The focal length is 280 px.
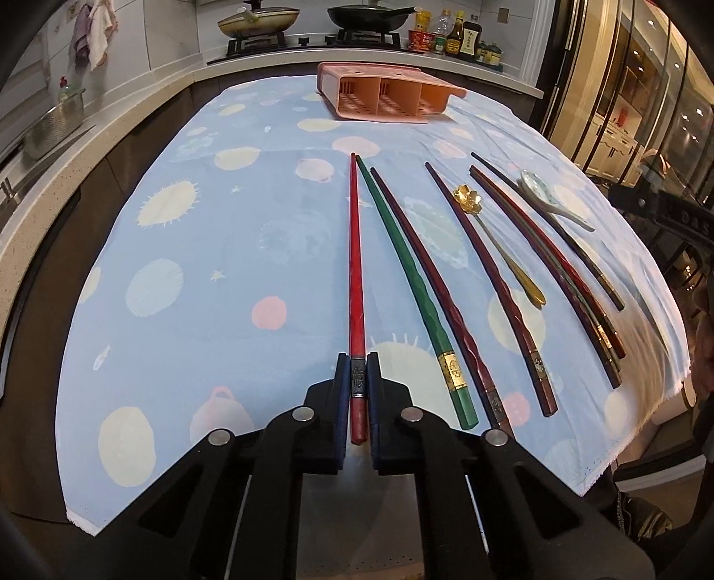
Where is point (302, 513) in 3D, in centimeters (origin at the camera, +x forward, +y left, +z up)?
(8.5, 2.3, -9.4)

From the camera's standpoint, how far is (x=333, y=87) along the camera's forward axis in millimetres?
293

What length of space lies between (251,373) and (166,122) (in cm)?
68.6

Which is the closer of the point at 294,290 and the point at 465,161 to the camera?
the point at 294,290

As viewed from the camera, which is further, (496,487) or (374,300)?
(374,300)

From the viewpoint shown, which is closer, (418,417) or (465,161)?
(418,417)

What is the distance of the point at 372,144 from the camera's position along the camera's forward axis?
264 millimetres

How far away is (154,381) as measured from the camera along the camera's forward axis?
0.11 m

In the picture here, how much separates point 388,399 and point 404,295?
76 millimetres

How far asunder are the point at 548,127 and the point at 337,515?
138.1cm

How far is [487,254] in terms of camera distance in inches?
7.00

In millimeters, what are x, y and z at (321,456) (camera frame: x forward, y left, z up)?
(64, 10, -45)

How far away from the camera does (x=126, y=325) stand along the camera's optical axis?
0.13 metres

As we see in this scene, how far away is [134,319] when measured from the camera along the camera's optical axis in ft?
0.43

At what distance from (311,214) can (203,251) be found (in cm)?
8.1

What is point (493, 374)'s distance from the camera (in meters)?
0.13

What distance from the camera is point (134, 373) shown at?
0.11 m

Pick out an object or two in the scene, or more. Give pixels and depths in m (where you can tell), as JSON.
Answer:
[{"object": "red lacquered chopstick", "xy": [355, 267], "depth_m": 0.161}, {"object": "pink perforated caddy", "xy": [383, 97]}, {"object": "blue dotted cloth", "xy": [201, 249], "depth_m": 0.165}]
